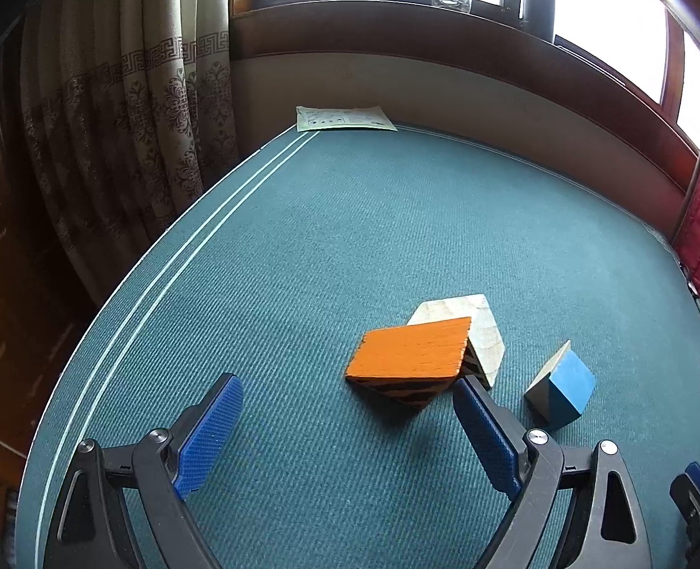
(1) How much distance separates the camera from the surface at (175, 168)? Don't use digits.
Solution: Forty-seven centimetres.
(2) How much distance separates the camera from the surface at (226, 307)? Don't use digits.
Solution: Sixteen centimetres.
(3) How much distance separates the camera from the surface at (327, 390)? Don't use digits.
Solution: Thirteen centimetres.
(4) How much distance separates the camera from the surface at (519, 379)? Don't use digits.
Solution: Thirteen centimetres.
(5) How much distance separates the camera from the surface at (198, 89)? Don't use digits.
Solution: Forty-two centimetres.
(6) How much distance separates the camera from the surface at (236, 507)? Don't use digits.
Solution: Nine centimetres.
(7) From the camera, how far is the surface at (132, 372)? Don't use digits.
Solution: Twelve centimetres.
